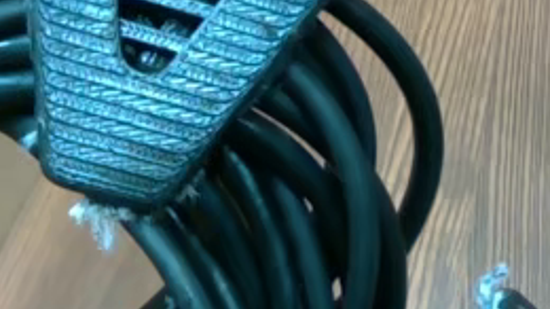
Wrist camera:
Question: Guess how far the spot at pixel (254, 83) is from the lens.
Answer: 0.084 m

Question: Given the spot at pixel (320, 87) and the spot at pixel (487, 1), return the one farther from the camera.
Answer: the spot at pixel (487, 1)

Question: Estimate the distance from the camera to the spot at pixel (58, 172).
Answer: 0.082 m

Question: How much farther away does the spot at pixel (60, 242) sit than the spot at pixel (172, 208)?
Answer: 0.555 m

